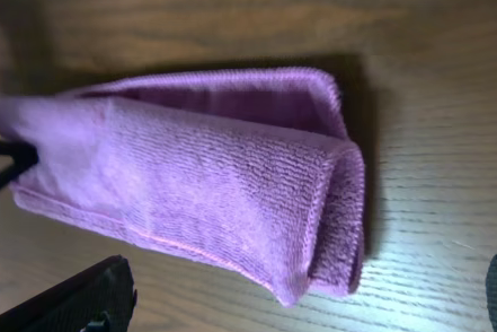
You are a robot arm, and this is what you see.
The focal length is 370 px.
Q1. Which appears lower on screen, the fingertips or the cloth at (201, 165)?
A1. the fingertips

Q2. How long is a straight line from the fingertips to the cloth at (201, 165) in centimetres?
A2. 9.7

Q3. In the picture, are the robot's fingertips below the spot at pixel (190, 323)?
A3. no

